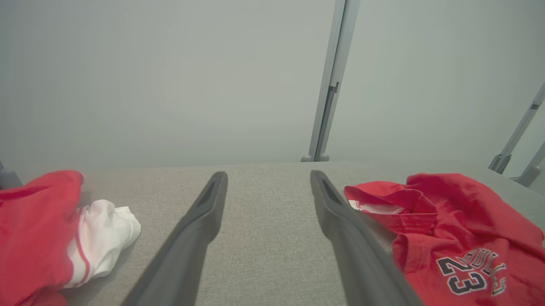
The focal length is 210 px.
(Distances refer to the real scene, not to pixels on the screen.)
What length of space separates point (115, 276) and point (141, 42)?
53.2 centimetres

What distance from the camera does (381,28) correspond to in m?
0.628

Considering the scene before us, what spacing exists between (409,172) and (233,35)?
0.547 meters

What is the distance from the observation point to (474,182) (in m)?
0.266

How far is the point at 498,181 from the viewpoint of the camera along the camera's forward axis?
46.7cm

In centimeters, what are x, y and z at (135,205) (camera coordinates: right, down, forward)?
(-19.9, 8.5, 30.3)

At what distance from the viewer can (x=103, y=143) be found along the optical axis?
0.609 m

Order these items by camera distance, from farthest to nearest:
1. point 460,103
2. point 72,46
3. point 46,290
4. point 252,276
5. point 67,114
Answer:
point 460,103
point 67,114
point 72,46
point 252,276
point 46,290

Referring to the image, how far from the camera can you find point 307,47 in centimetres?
61.0

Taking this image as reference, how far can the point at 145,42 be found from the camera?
520 mm

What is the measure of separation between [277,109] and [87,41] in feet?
1.713

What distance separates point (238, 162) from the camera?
0.730m

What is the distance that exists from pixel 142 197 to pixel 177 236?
307 millimetres

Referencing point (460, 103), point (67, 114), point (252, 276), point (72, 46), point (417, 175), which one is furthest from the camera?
point (460, 103)

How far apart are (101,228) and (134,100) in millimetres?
465

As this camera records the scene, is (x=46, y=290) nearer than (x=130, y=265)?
Yes

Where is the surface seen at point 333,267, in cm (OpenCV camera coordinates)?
(6.8, 13.3, 23.2)

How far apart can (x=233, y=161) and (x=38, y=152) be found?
1.867 ft

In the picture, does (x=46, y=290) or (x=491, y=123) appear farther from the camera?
(x=491, y=123)

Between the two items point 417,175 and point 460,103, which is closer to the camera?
point 417,175

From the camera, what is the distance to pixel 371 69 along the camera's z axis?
2.242 ft

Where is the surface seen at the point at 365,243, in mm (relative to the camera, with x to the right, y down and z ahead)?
(29, 30, 65)

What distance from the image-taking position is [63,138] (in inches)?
22.77
